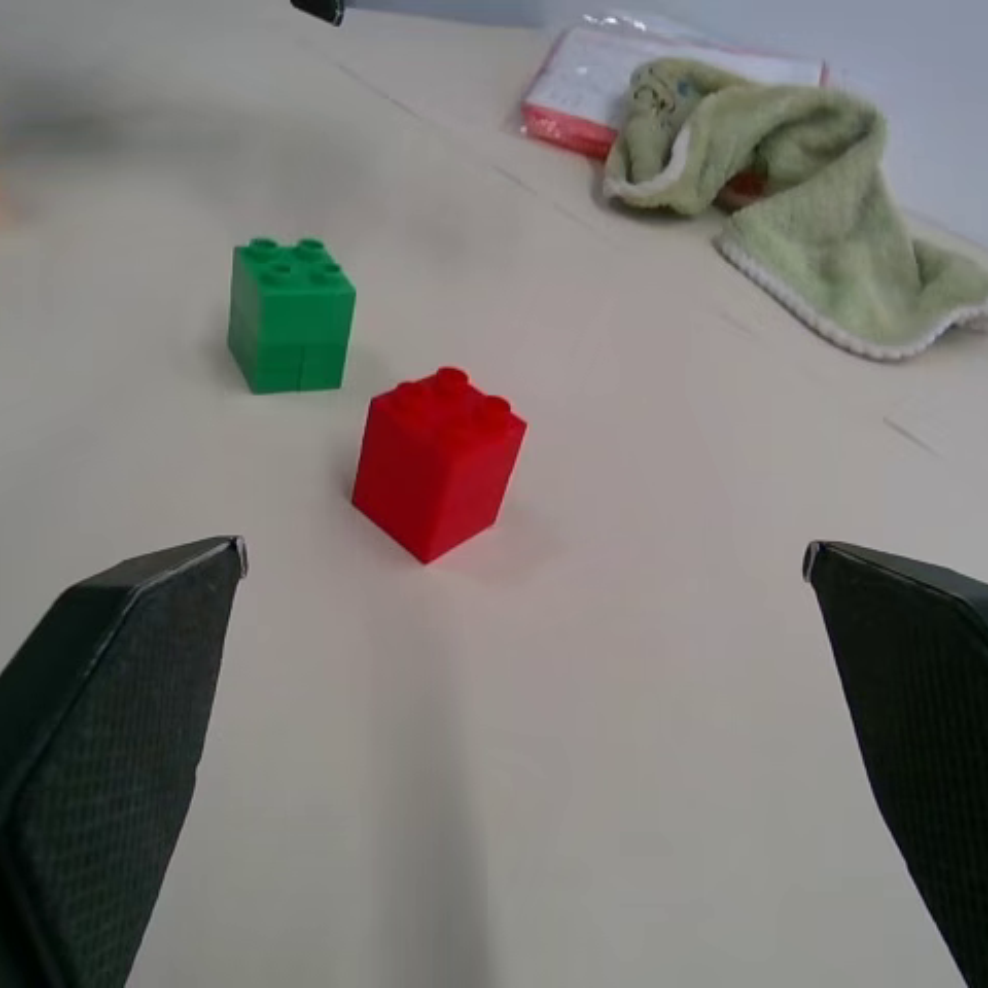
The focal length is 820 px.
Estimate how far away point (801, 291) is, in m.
0.462
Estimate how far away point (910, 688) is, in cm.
7.8
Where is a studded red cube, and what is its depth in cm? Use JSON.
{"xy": [439, 453], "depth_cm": 20.6}
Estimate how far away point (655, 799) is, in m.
0.182
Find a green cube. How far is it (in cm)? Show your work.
Pixel: (293, 297)
Opposite edges: (292, 248), (292, 390)
Size in pixels = 390 - 248 = 142 px
True size ~ 4.6 cm
Distance = focal length * true size / size in pixels = 820 * 4.6 / 142 = 26.6 cm
